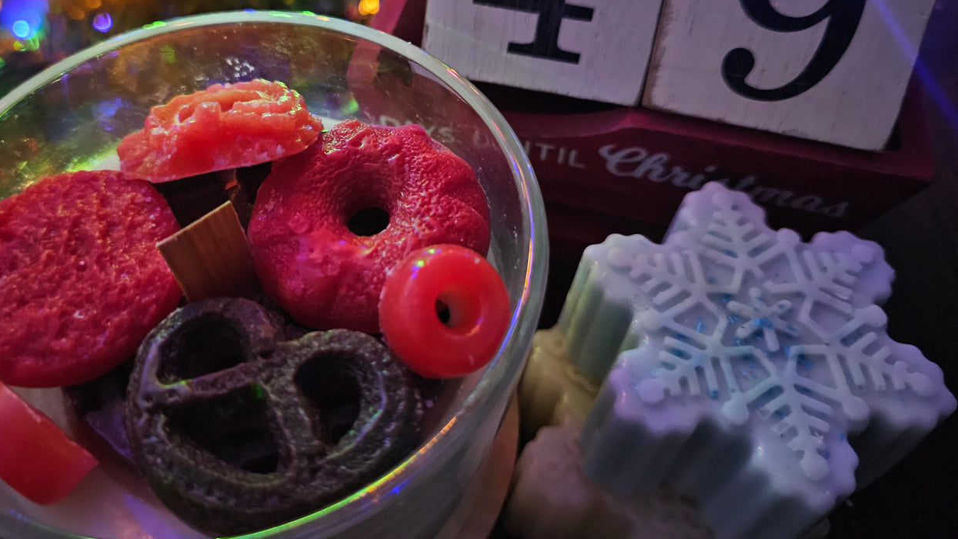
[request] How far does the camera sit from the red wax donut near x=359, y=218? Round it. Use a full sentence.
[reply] The red wax donut near x=359, y=218 has a depth from the camera of 16 centimetres.
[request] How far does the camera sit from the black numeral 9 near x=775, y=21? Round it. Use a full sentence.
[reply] The black numeral 9 near x=775, y=21 has a depth from the camera of 18 centimetres.
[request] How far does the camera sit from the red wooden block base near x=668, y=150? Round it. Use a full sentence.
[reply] The red wooden block base near x=668, y=150 has a depth from the camera of 18 centimetres.
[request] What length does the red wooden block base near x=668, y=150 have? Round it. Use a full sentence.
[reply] The longest measurement of the red wooden block base near x=668, y=150 is around 11 centimetres.
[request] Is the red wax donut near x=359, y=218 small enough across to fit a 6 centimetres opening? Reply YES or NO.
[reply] YES
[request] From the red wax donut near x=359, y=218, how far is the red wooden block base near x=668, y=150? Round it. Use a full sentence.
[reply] The distance of the red wax donut near x=359, y=218 from the red wooden block base near x=668, y=150 is about 7 centimetres.
